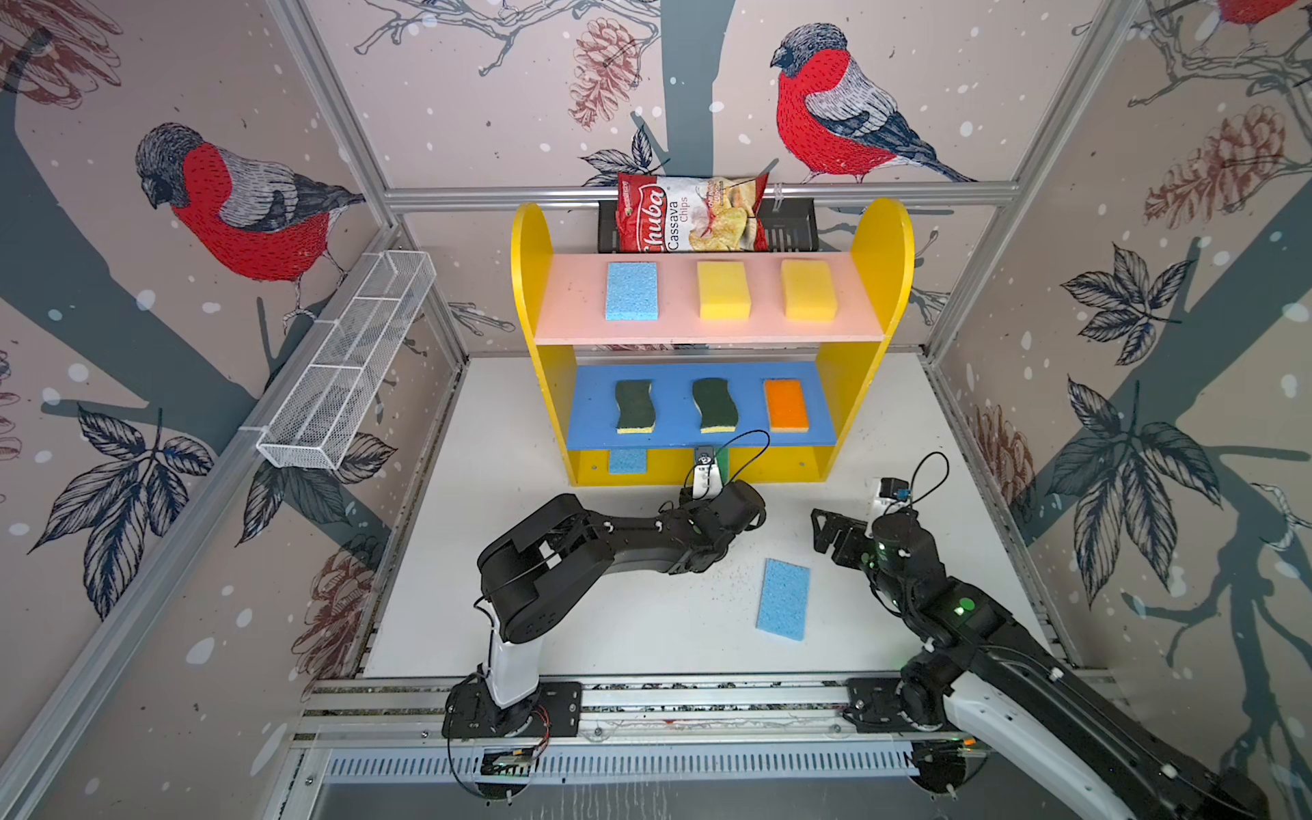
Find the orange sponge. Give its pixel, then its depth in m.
(786, 401), 0.933 m
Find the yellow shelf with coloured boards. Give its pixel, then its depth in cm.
(639, 361), 125.4 cm
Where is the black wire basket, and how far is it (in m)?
(785, 220), 0.944 m
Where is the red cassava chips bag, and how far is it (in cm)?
(656, 214), 89.0 cm
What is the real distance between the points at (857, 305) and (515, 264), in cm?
48.7
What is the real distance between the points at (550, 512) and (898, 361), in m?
1.00
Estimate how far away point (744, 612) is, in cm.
84.5
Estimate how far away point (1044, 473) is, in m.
0.90
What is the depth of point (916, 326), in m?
1.21
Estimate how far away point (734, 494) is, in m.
0.71
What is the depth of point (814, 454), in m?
1.03
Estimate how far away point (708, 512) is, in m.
0.72
